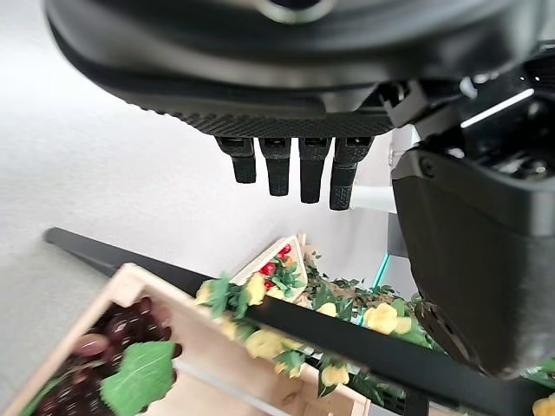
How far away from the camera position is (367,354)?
0.703 feet

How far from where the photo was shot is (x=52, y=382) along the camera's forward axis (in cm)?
25.1

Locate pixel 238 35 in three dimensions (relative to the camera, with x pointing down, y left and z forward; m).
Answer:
(-0.029, 0.008, 0.042)

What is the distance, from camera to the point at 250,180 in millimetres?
169

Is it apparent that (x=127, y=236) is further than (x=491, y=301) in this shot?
Yes

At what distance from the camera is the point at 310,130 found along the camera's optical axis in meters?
0.088

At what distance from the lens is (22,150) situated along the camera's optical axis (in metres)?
0.491

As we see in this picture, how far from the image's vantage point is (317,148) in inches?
5.03

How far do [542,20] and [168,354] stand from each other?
378 millimetres

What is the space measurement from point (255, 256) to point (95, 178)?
24.21 inches

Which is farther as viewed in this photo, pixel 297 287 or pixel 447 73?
pixel 297 287

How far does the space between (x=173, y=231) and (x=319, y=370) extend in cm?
63.9

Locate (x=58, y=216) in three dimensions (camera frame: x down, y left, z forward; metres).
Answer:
(-0.002, 0.482, 0.544)

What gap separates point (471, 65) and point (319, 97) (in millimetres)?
27

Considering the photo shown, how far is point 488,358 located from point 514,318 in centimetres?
2.0

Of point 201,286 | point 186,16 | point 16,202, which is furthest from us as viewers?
point 16,202

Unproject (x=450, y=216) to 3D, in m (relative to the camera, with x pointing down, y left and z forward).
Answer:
(0.000, -0.038, 0.062)

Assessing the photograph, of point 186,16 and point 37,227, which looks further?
point 37,227

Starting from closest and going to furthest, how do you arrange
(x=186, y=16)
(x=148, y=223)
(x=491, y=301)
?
(x=186, y=16), (x=491, y=301), (x=148, y=223)

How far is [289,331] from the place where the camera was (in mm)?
252

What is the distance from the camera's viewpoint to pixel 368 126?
85 millimetres

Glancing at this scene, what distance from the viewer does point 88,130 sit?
1.895ft

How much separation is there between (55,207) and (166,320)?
1.397 feet
